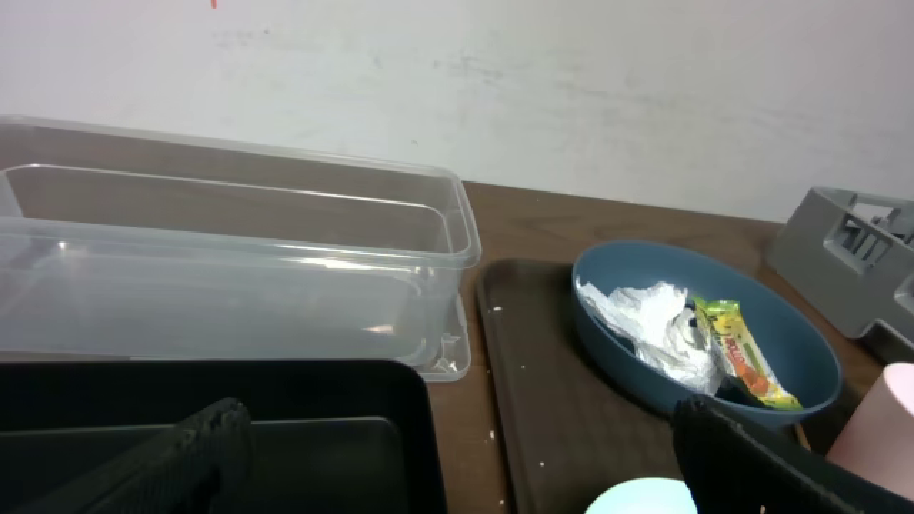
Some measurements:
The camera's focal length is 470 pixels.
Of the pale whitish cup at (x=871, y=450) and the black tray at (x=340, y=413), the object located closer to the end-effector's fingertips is the black tray.
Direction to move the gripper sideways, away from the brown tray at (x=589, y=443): left.
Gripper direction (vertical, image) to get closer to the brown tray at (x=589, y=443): down.
